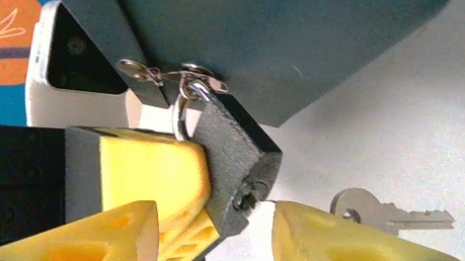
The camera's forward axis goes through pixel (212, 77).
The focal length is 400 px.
Give the position of the padlock in the camera frame (x right, y down, z forward), in metres.
(0.007, 0.020, 0.108)
